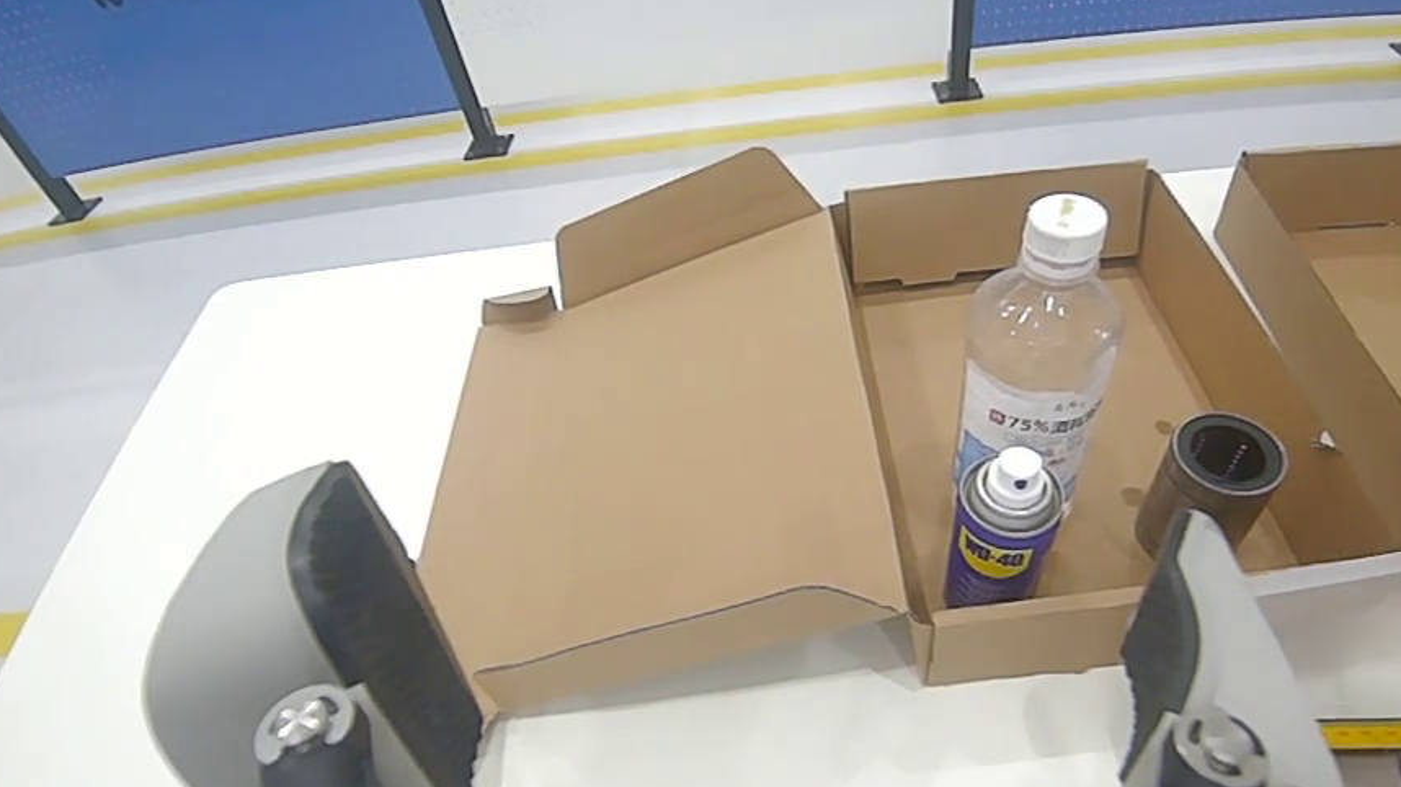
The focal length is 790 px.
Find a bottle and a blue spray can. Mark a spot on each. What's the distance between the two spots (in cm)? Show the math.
Bottle: at (1044, 322), depth ≈ 31.8 cm
Blue spray can: at (1008, 508), depth ≈ 31.6 cm
Offset in the image plane ≈ 7.7 cm
Depth offset = 31.8 - 31.6 = 0.2 cm
Distance = sqrt(offset in the image plane^2 + depth offset^2) = sqrt(7.7^2 + 0.2^2) = 7.7 cm
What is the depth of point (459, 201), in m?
2.240
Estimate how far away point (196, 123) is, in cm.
240.1
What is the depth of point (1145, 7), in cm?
228.5
